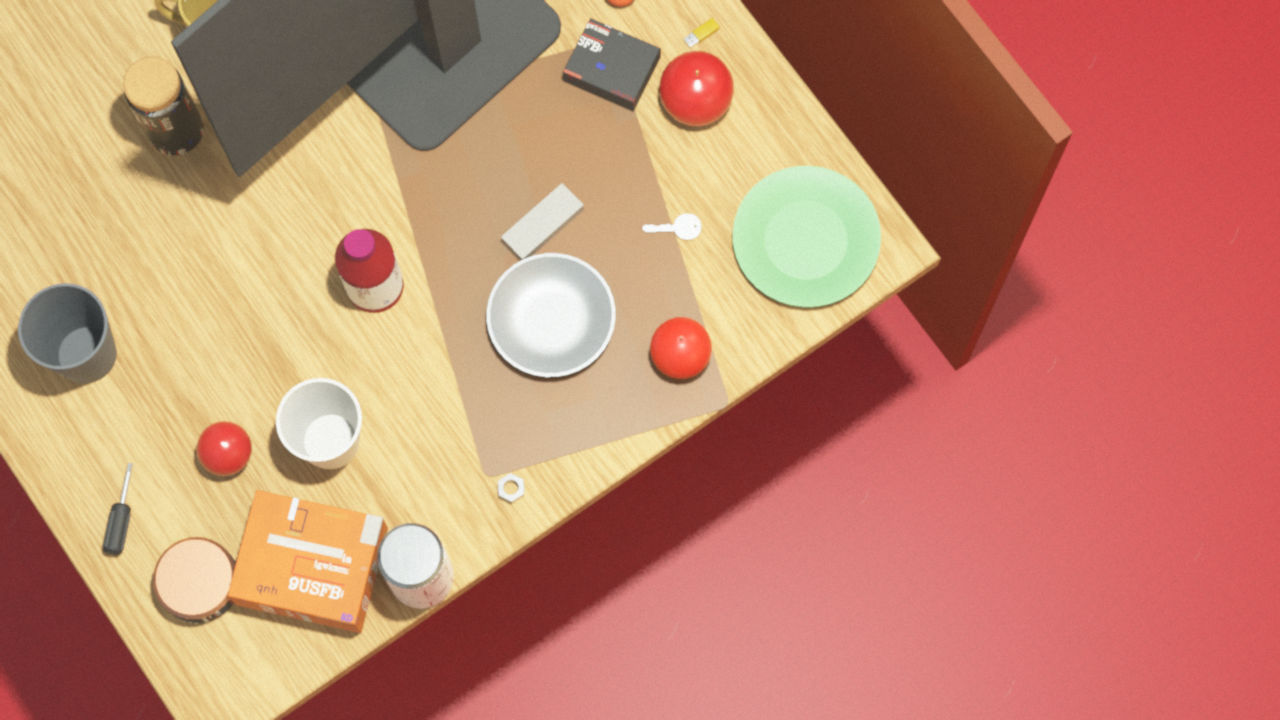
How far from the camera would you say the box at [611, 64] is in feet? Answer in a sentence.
The box at [611, 64] has a depth from the camera of 8.7 ft.

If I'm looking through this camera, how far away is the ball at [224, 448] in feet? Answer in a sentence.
The ball at [224, 448] has a depth from the camera of 8.2 ft.

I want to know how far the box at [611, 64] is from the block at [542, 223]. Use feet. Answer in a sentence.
Measured in 3D, the distance from the box at [611, 64] to the block at [542, 223] is 0.6 ft.

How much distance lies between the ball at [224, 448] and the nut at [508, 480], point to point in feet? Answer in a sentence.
distance from the ball at [224, 448] to the nut at [508, 480] is roughly 1.0 ft

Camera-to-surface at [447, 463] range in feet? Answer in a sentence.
The distance between the lens and the surface at [447, 463] is 8.4 ft.

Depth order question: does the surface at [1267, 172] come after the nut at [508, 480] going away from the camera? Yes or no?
Yes.

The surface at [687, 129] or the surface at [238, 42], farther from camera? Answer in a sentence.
Comparing how far the surface at [687, 129] and the surface at [238, 42] are from the camera, the farther is the surface at [687, 129].

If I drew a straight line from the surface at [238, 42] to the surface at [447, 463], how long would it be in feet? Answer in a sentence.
The distance separating the surface at [238, 42] and the surface at [447, 463] is roughly 1.7 ft.

